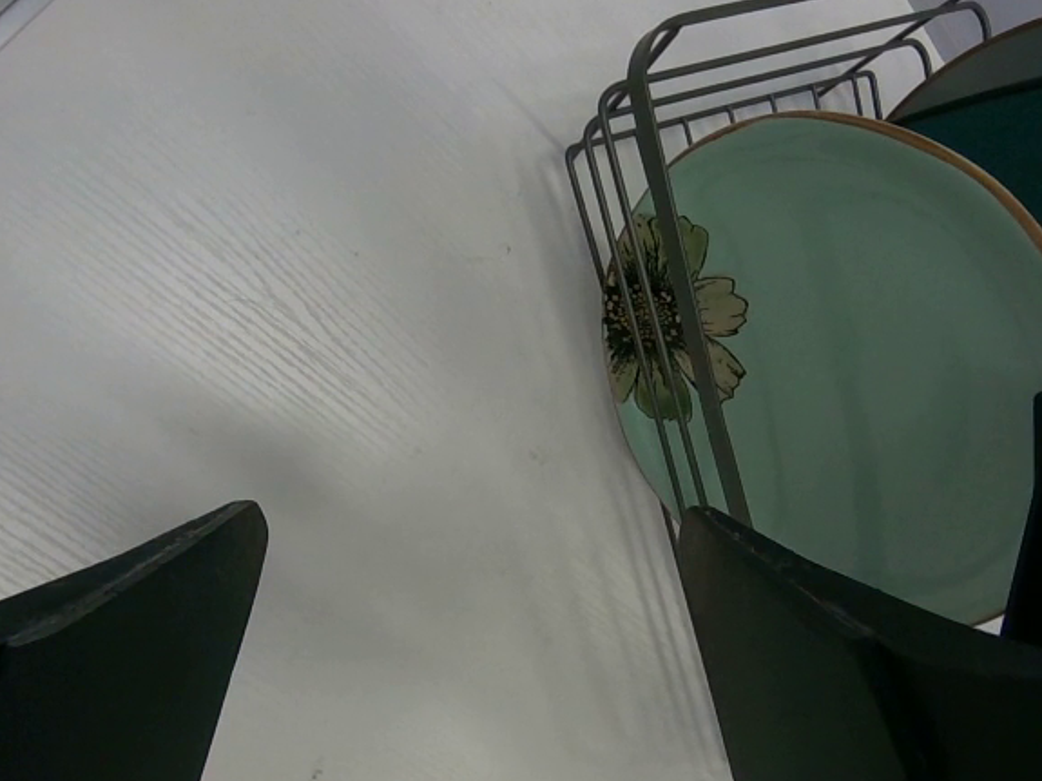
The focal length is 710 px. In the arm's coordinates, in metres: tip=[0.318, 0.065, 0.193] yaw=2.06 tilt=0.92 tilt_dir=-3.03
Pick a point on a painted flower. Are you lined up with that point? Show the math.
Painted flower: pixel (720, 307)
Going straight down, the gripper lands at: (311, 454)
Gap right in the image ≈ 0.144 m
Gap up in the image ≈ 0.062 m
Image right, in the arm's axes = (cos(yaw), sin(yaw)) = (cos(2.06), sin(2.06)) = (-0.470, 0.883)
Image up, in the arm's axes = (-sin(yaw), cos(yaw)) = (-0.883, -0.470)
Move = gap right * image right + gap up * image up = 0.144 * (-0.470, 0.883) + 0.062 * (-0.883, -0.470) = (-0.122, 0.098) m
Target = tip + move = (0.318, 0.065) + (-0.122, 0.098) = (0.196, 0.163) m
Distance to move = sqrt((-0.122)^2 + 0.098^2) = 0.156 m
Lined up (within 0.02 m)? 0.156 >= 0.02, so no
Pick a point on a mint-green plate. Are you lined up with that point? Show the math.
Mint-green plate: pixel (890, 307)
Going straight down, the gripper lands at: (311, 454)
Gap right in the image ≈ 0.157 m
Gap up in the image ≈ 0.055 m
Image right, in the arm's axes = (cos(yaw), sin(yaw)) = (cos(2.06), sin(2.06)) = (-0.470, 0.883)
Image up, in the arm's axes = (-sin(yaw), cos(yaw)) = (-0.883, -0.470)
Move = gap right * image right + gap up * image up = 0.157 * (-0.470, 0.883) + 0.055 * (-0.883, -0.470) = (-0.122, 0.113) m
Target = tip + move = (0.318, 0.065) + (-0.122, 0.113) = (0.196, 0.178) m
Distance to move = sqrt((-0.122)^2 + 0.113^2) = 0.166 m
Lined up (within 0.02 m)? 0.166 >= 0.02, so no
